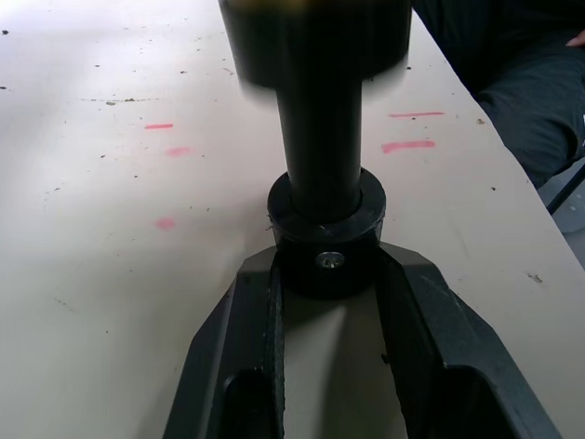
- In the actual world, point (151, 64) is how far from point (459, 146) in cm? Answer in a sentence.
- Measured in 3D, the distance from point (151, 64) to point (459, 146) is 14.6 cm.
- Does point (579, 121) appear closer to the camera than point (561, 384) in this picture? Answer yes or no.
- no
- Which is nearer in depth, point (151, 64) or point (63, 207)? Answer in a sentence.
- Weighing point (151, 64) against point (63, 207) for camera distance, the nearer is point (63, 207).
- Hey, which is nearer the camera, point (459, 146) or point (363, 232)? Answer in a sentence.
- For point (459, 146) versus point (363, 232), closer to the camera is point (363, 232).
- Could you estimate how far point (356, 227) is from the camera in cm? Answer in a sentence.
- From the look of it, point (356, 227) is 8.0 cm from the camera.
